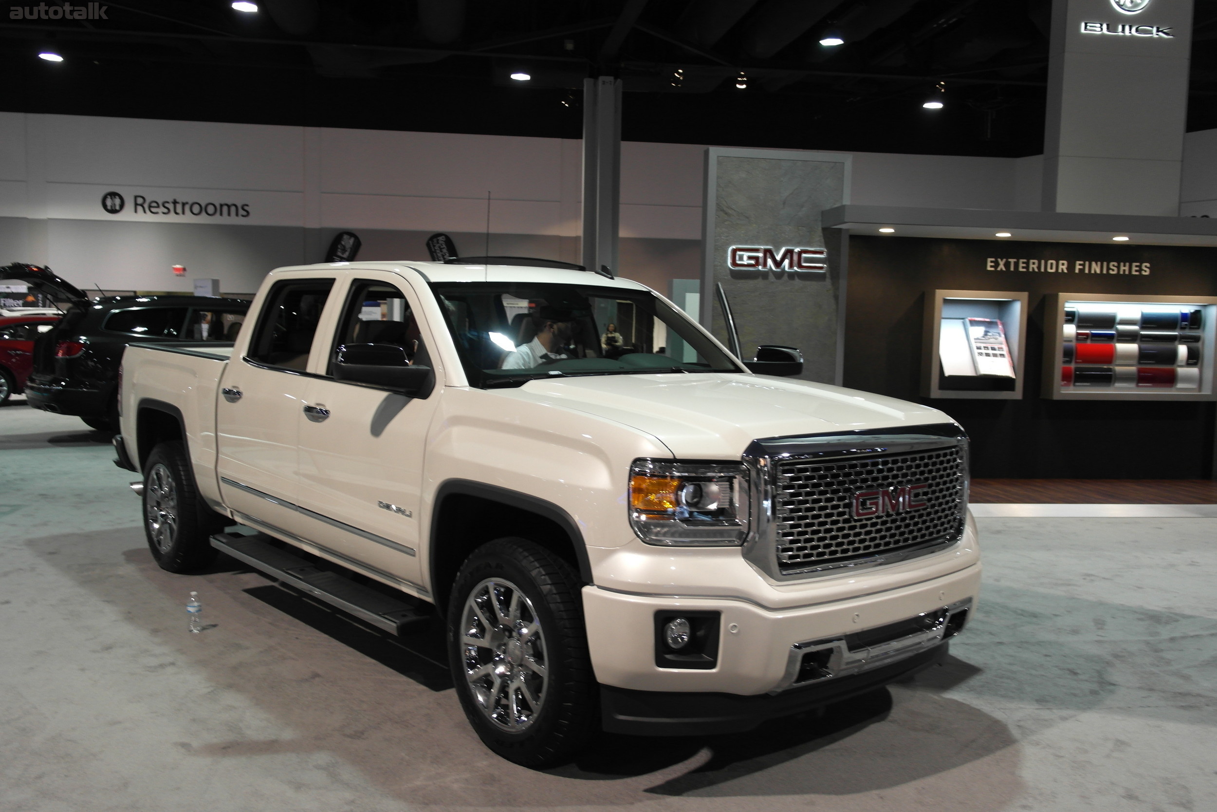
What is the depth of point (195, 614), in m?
5.095
